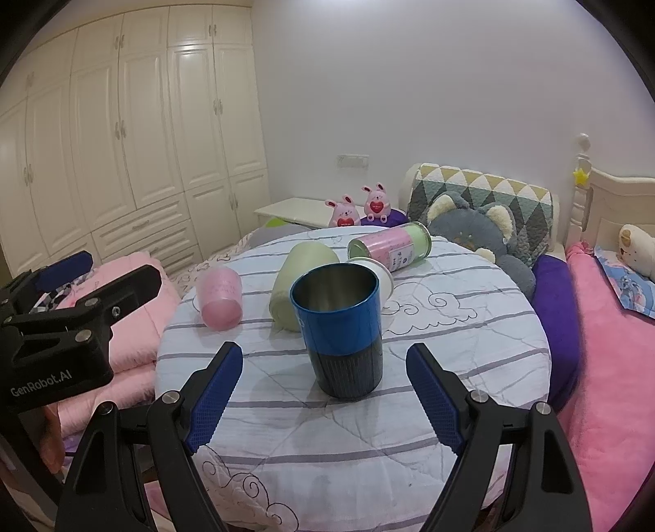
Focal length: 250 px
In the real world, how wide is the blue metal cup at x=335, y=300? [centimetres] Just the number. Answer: 5.9
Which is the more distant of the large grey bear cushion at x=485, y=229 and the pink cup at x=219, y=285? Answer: large grey bear cushion
